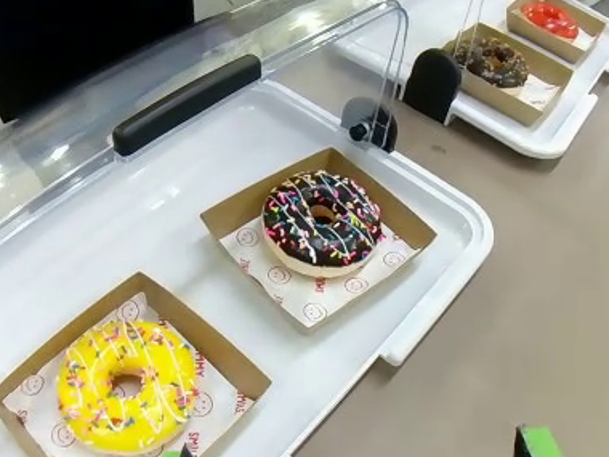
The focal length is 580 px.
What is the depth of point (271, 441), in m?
0.369
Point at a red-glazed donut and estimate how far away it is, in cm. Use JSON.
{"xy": [544, 15], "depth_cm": 74.4}
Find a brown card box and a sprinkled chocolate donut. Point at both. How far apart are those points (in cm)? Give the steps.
Brown card box: at (212, 345), depth ≈ 38.6 cm
Sprinkled chocolate donut: at (322, 223), depth ≈ 44.5 cm
Offset in the image plane ≈ 11.4 cm
Depth offset = 44.5 − 38.6 = 5.9 cm
Distance = √(offset in the image plane² + depth offset²) = √(11.4² + 5.9²) = 12.8 cm
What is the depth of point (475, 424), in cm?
41.0
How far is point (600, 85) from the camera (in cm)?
72.5
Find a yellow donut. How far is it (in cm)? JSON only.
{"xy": [106, 420], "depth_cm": 33.1}
